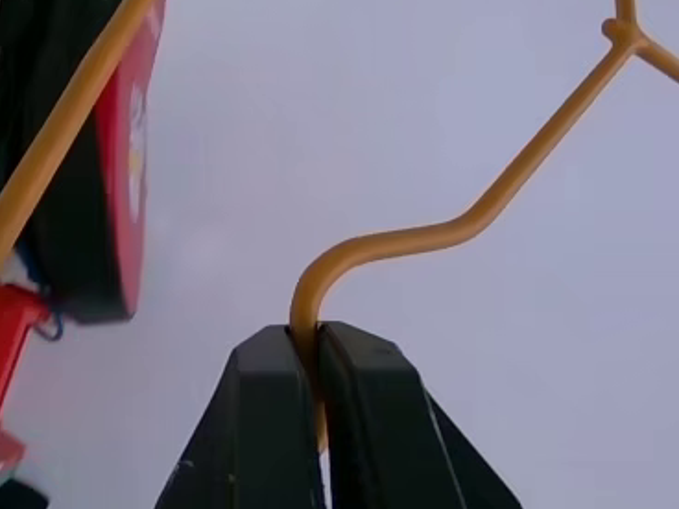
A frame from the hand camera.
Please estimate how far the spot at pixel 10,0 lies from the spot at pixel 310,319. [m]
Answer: 0.381
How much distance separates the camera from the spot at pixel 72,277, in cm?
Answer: 41.1
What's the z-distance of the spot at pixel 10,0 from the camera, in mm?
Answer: 396
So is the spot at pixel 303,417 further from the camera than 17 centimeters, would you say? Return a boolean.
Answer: False
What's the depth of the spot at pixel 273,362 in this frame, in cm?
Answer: 8.2
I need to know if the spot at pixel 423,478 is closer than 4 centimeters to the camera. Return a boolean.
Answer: False
